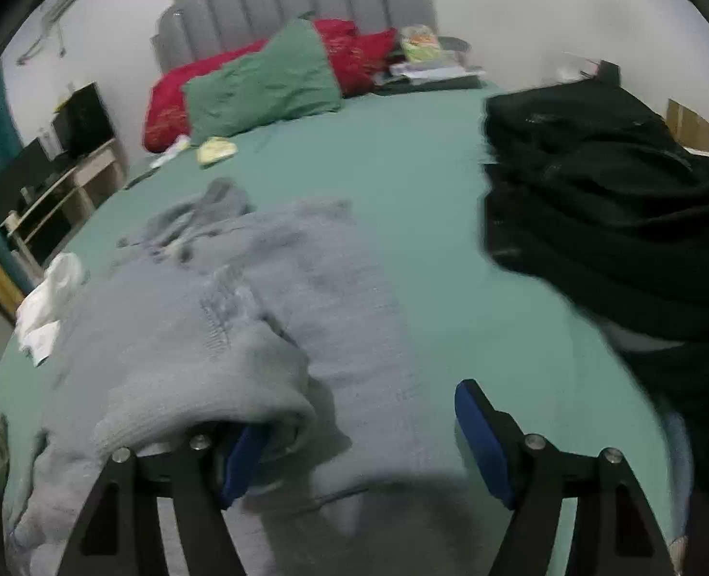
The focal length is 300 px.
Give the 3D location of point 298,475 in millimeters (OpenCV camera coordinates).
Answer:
(-30, 95, 126)

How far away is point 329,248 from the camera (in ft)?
0.82

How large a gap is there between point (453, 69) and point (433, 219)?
0.87 meters

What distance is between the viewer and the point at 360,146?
1.423 ft

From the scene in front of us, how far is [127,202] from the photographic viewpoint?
0.64 metres

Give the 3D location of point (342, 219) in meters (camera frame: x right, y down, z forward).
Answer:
(-0.012, -0.068, 0.284)

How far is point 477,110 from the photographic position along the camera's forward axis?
1.735ft

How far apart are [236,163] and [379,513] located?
1.990 feet

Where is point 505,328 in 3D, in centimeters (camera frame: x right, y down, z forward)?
(9.8, 2.6, 17.2)

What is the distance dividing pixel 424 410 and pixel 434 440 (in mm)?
18

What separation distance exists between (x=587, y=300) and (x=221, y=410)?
227 millimetres

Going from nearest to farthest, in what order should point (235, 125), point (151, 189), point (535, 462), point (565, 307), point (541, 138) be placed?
point (535, 462), point (565, 307), point (541, 138), point (151, 189), point (235, 125)

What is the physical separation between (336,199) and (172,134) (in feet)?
3.85

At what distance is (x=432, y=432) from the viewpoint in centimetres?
13.7

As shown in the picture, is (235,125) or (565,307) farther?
(235,125)

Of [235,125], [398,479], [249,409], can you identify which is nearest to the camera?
[249,409]

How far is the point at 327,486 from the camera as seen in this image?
0.12 meters

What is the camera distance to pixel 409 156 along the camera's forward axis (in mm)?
376

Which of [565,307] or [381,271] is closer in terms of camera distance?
[565,307]

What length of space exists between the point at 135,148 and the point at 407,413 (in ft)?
7.03

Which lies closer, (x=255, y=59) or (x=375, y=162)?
(x=375, y=162)

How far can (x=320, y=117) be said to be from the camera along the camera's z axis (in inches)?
25.56

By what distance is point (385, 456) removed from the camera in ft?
0.43
